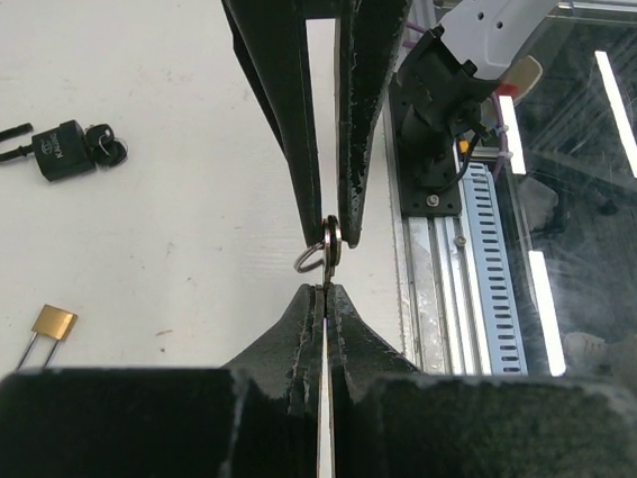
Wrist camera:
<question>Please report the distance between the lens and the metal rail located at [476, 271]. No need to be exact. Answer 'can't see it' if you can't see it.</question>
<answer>Looks like 19 inches.</answer>
